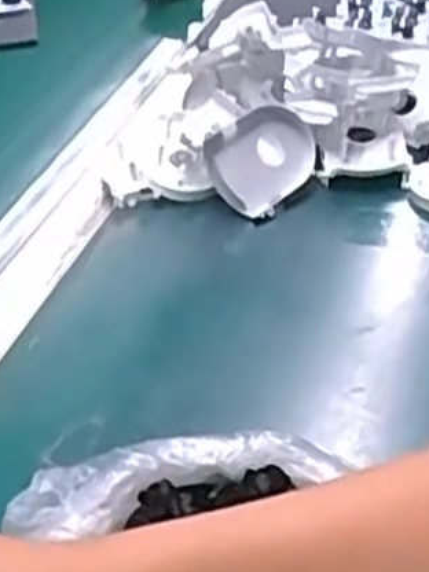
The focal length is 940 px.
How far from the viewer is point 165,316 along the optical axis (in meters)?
0.59

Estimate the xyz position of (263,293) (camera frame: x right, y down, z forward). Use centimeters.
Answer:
(3.2, 0.5, 60.7)

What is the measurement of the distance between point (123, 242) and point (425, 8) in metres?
0.43

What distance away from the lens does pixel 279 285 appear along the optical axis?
611 millimetres

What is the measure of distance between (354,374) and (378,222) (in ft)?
0.52

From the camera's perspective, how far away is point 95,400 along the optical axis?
53.0 centimetres

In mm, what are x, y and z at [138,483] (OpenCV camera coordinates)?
(-36, 93, 450)

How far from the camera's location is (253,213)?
2.176 ft

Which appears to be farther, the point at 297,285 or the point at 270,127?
the point at 270,127

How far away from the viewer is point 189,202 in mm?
691

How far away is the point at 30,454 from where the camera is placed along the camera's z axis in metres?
0.52

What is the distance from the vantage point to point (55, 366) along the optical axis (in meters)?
0.55

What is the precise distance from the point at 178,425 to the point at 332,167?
0.873 feet

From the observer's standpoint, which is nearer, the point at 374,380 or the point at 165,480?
the point at 165,480

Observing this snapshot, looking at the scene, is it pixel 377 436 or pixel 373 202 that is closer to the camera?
pixel 377 436

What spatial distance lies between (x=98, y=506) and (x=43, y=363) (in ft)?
0.45

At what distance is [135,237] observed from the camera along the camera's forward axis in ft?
2.22

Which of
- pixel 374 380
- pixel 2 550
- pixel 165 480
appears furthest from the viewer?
pixel 374 380

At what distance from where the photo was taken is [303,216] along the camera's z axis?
0.66m

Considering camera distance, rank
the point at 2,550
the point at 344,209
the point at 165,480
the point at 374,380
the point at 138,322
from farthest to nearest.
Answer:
1. the point at 344,209
2. the point at 138,322
3. the point at 374,380
4. the point at 165,480
5. the point at 2,550

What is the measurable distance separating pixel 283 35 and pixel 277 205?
0.23 meters

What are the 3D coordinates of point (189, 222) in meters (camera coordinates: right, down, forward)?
(-0.018, -0.046, 0.685)

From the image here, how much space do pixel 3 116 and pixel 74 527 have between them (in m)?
0.62
